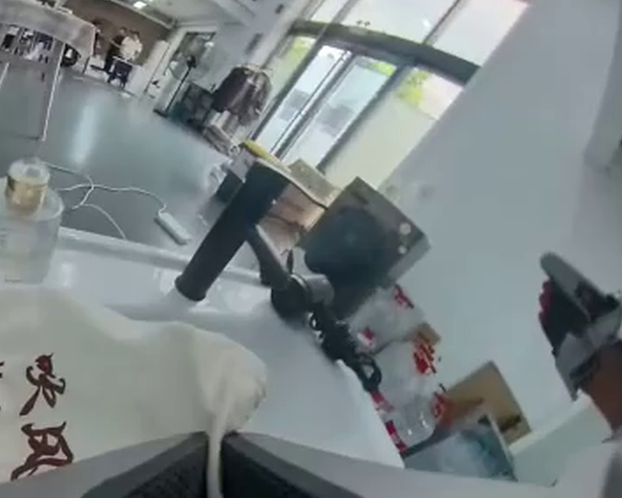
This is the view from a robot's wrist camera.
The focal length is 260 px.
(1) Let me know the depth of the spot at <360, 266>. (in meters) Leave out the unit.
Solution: 1.77
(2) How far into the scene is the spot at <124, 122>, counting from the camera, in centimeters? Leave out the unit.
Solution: 234
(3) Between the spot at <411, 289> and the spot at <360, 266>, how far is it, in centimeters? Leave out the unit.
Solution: 80
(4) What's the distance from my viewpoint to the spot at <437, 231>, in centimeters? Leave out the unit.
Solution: 233
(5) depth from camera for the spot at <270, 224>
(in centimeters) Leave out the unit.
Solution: 265
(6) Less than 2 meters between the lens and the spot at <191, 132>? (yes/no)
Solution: No
